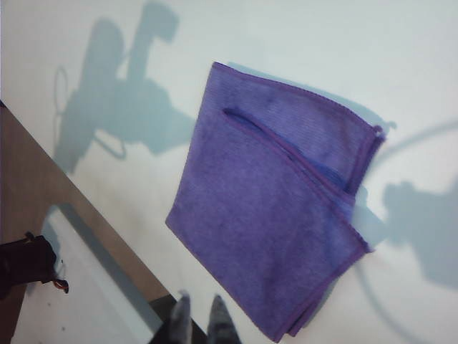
Input: Are my fingertips within 0.06 meters of the cloth at <275, 216>?
Output: no
